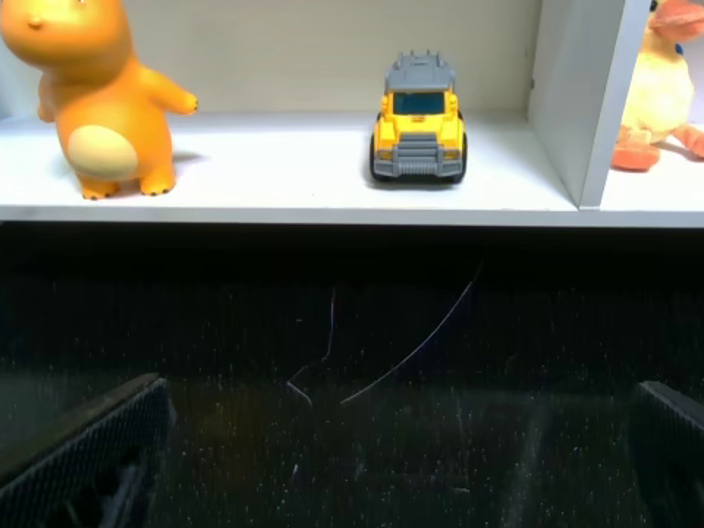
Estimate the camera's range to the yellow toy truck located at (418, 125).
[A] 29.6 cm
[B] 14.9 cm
[A]
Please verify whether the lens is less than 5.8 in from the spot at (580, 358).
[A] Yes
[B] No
[B]
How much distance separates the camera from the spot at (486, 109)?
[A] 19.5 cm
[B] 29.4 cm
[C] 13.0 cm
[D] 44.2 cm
[D]
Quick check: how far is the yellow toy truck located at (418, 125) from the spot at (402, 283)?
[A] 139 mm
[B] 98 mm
[A]
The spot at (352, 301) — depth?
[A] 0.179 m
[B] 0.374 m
[B]
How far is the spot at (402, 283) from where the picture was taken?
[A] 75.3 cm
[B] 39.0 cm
[B]
